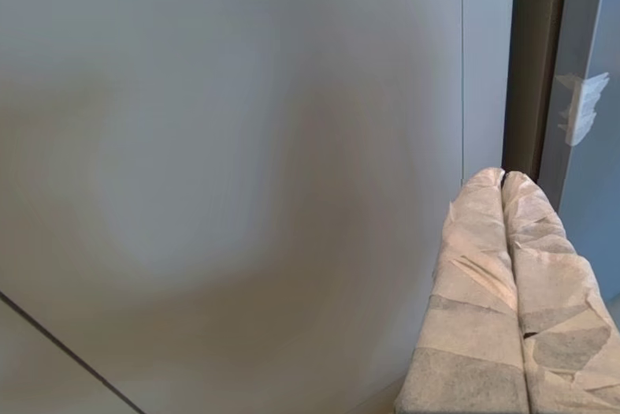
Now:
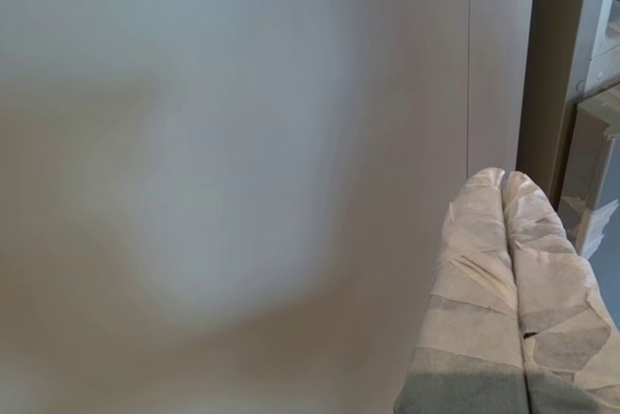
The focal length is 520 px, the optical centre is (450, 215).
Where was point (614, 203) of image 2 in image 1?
[605, 76]
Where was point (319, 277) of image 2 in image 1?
[322, 127]
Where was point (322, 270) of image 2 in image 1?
[325, 118]
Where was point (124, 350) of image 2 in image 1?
[138, 168]
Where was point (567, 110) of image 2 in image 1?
out of view
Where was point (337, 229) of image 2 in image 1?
[339, 73]
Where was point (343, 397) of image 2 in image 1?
[345, 280]
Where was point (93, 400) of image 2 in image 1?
[109, 222]
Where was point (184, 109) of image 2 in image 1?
out of view
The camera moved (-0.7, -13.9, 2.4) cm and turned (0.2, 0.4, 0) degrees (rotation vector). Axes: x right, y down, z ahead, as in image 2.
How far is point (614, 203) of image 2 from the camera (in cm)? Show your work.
In image 1: (605, 76)
Lens distortion: small
With the camera's turn undone = (605, 76) rotated by (-0.2, -0.4, 0) degrees = (601, 78)
Parallax in y = 78 − 203 = -125 px
Pixels from centre = 78 − 215 = -137 px
Depth = (focal length × move down − pixels from centre × move ahead) / parallax = (520 × (-13.9) − (-137) × 2.4) / (-125) = (-7228 − (-328.8)) / (-125) = -6899.2 / (-125) = 55.2 cm
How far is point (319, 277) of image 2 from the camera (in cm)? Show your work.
In image 1: (322, 127)
Lens distortion: small
With the camera's turn undone = (322, 127) rotated by (-0.2, -0.4, 0) degrees = (318, 129)
Parallax in y = 129 − 277 = -148 px
Pixels from centre = 129 − 215 = -86 px
Depth = (focal length × move down − pixels from centre × move ahead) / parallax = (520 × (-13.9) − (-86) × 2.4) / (-148) = (-7228 − (-206.4)) / (-148) = -7021.6 / (-148) = 47.4 cm
